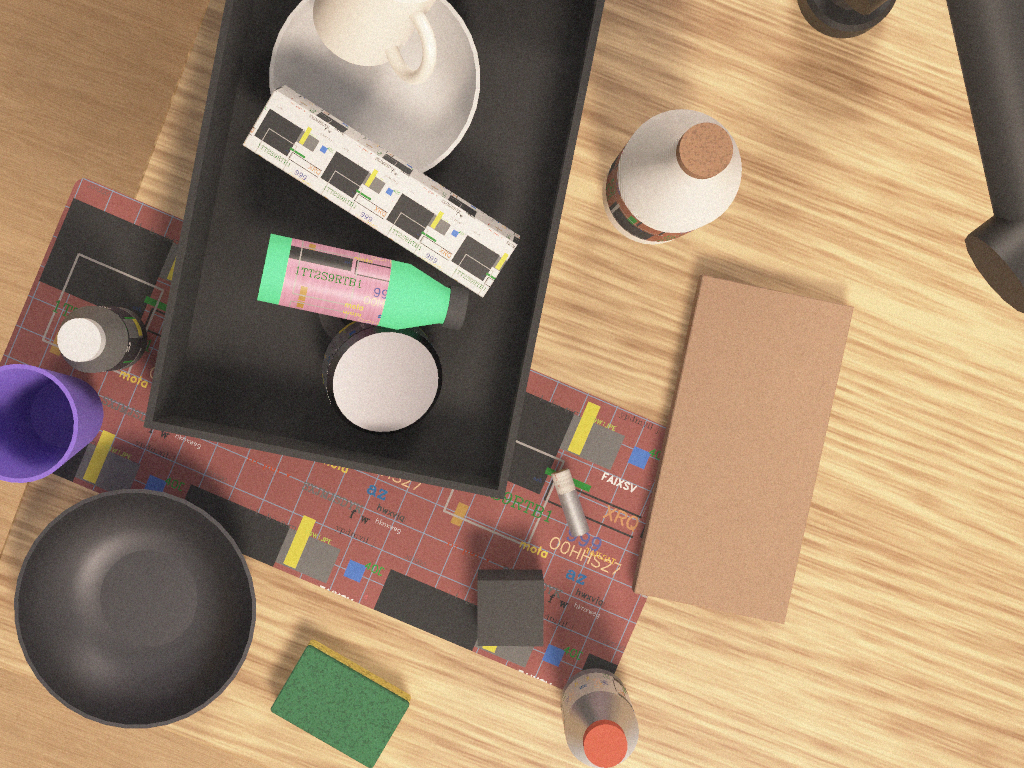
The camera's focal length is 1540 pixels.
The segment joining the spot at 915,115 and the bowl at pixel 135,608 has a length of seventy centimetres.
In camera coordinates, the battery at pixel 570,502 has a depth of one hundred sixteen centimetres.
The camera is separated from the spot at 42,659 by one hundred thirteen centimetres.
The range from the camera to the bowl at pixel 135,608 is one hundred seventeen centimetres.
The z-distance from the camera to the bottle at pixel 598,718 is one hundred seven centimetres.
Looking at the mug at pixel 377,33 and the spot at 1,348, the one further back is the spot at 1,348.
